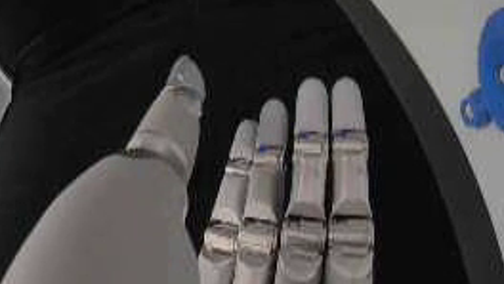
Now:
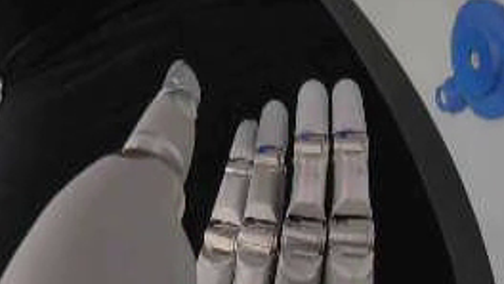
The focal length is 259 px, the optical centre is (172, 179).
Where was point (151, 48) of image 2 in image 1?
[161, 48]
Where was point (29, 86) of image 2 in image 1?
[39, 86]
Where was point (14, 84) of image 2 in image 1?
[24, 84]
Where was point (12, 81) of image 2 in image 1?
[22, 81]
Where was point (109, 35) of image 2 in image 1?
[119, 35]
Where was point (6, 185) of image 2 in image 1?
[15, 186]
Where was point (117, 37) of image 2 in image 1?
[127, 37]
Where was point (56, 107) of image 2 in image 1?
[65, 108]
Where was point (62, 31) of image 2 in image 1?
[71, 31]
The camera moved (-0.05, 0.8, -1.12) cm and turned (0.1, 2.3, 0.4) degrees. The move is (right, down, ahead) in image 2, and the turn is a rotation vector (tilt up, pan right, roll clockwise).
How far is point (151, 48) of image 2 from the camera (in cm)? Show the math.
Same point in image 1: (161, 48)
Lens distortion: too large to triangulate
Estimated depth ≈ 98.9 cm
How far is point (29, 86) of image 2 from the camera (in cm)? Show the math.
Same point in image 1: (39, 86)
Lens distortion: too large to triangulate
Estimated depth ≈ 125.5 cm
